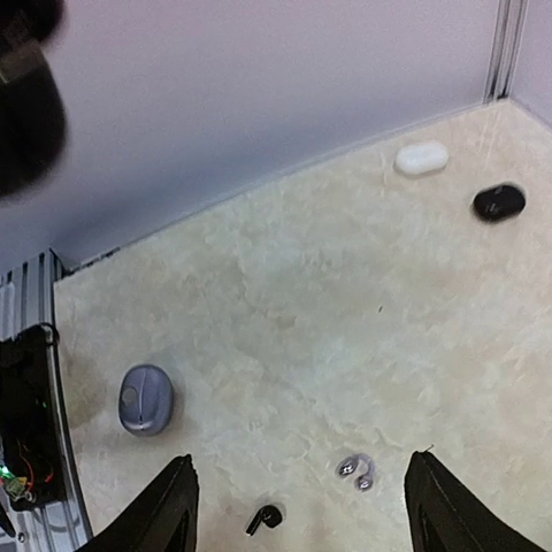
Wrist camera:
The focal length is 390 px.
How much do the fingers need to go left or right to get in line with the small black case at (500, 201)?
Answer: 8.6 inches right
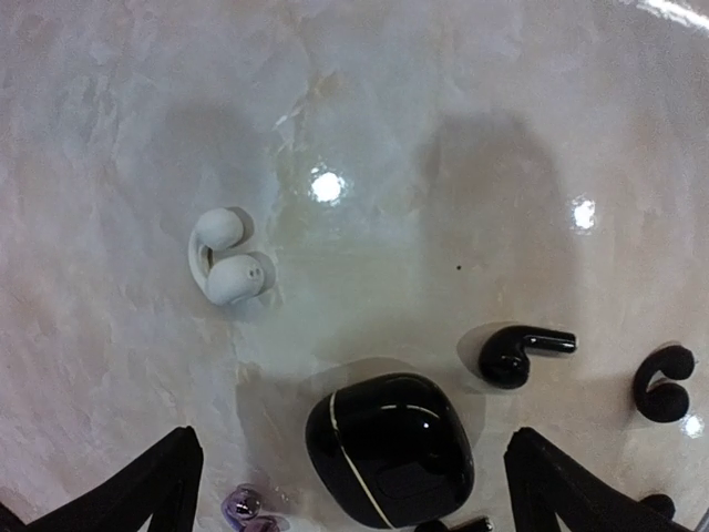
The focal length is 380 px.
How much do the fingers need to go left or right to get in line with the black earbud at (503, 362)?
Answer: 1.6 inches right
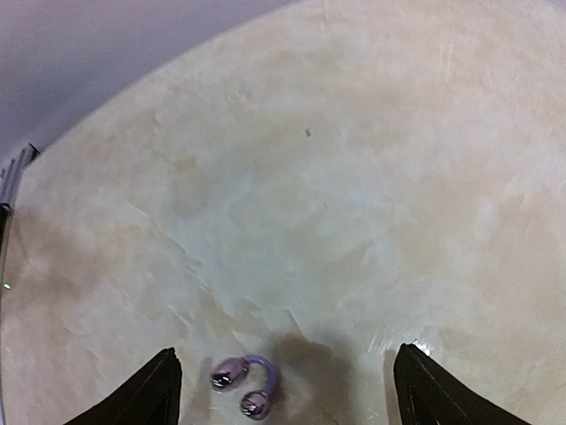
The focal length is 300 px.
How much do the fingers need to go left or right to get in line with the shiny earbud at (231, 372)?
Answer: 0.9 inches left
